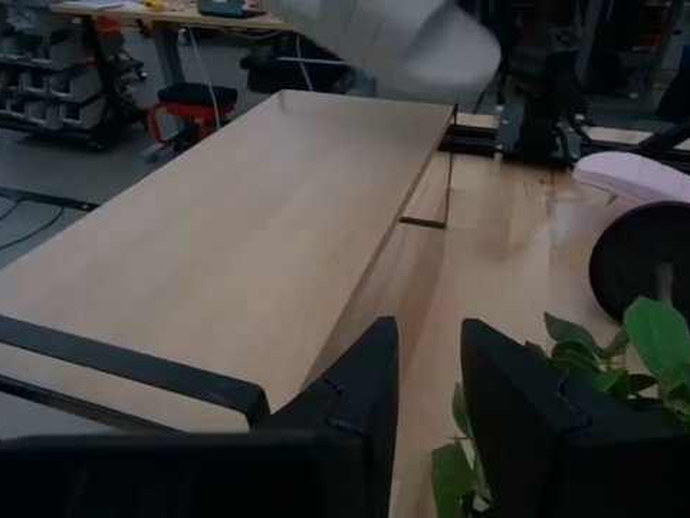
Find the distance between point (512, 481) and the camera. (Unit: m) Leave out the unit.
0.07
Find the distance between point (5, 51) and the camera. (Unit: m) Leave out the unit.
3.05
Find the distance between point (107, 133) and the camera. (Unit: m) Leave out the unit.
3.29
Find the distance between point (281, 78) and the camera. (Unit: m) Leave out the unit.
3.06
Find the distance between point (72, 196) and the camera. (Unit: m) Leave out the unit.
2.65
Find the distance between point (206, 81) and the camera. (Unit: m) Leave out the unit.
3.44
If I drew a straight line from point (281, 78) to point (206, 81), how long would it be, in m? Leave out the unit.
0.69
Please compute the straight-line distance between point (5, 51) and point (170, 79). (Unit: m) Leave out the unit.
0.93
